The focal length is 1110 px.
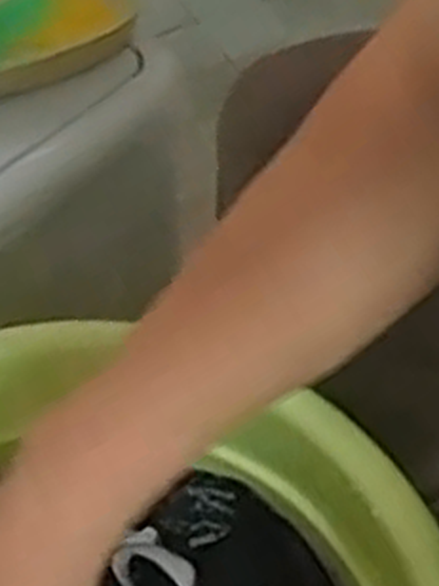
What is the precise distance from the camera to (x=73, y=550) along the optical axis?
404 millimetres

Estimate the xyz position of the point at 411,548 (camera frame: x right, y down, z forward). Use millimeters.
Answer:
(79, 103, 475)

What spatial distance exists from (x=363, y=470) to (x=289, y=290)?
127 mm

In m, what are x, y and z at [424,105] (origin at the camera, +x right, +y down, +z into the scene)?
(0.073, -0.067, 0.392)

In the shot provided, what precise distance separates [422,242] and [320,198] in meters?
0.040

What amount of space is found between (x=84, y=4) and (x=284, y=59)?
7.86 inches

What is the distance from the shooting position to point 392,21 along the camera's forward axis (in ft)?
1.306

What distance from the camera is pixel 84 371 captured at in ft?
1.939

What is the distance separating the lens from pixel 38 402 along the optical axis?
1.943 ft

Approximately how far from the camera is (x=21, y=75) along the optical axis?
618mm

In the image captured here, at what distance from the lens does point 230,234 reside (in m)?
0.418

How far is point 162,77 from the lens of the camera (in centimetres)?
64.8

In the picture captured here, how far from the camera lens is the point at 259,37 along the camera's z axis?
1.239 m

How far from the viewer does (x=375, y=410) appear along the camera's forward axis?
58.2cm

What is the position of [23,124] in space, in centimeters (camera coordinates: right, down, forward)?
(-11.0, -9.4, 62.1)
